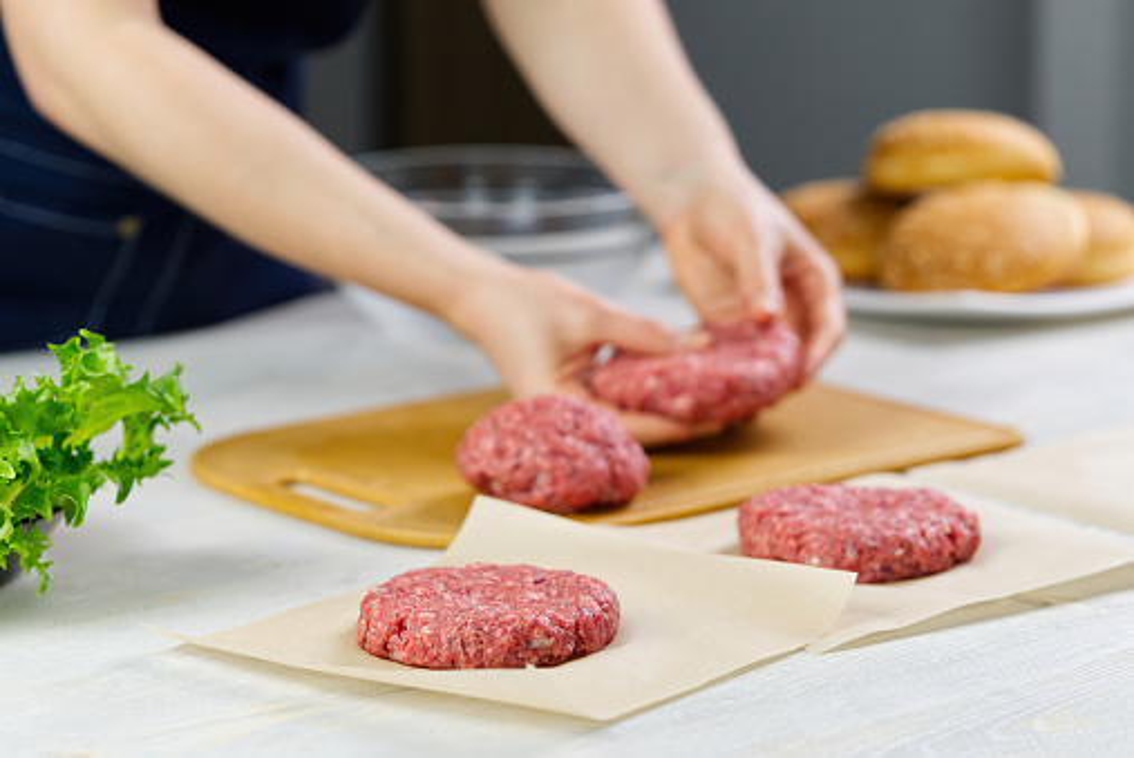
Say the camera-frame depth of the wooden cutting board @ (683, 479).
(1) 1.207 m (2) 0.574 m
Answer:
1
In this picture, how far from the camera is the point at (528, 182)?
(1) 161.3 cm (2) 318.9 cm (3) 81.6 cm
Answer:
1
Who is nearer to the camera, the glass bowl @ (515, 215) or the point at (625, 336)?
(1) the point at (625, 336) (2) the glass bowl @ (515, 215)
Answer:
1
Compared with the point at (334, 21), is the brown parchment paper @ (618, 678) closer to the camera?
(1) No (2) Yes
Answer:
2
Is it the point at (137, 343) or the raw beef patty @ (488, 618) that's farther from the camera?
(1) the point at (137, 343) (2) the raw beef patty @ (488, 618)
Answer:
1
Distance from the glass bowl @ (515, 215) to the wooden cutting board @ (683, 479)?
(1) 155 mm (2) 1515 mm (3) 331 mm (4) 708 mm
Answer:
3
